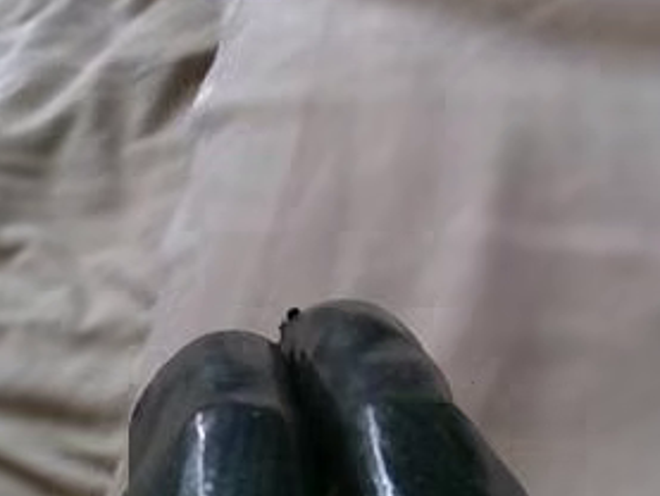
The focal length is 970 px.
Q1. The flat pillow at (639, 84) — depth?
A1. Roughly 21.8 cm.

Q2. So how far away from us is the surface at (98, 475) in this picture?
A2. About 31.7 cm.

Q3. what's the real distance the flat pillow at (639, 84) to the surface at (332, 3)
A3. Just about 10.3 cm.

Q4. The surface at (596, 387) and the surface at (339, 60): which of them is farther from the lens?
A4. Probably the surface at (339, 60).

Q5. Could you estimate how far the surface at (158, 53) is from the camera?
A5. The surface at (158, 53) sits about 51.1 cm away.

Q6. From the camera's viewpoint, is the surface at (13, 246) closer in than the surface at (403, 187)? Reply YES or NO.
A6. NO.

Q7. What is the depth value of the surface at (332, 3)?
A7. It's roughly 28.7 cm from the lens.

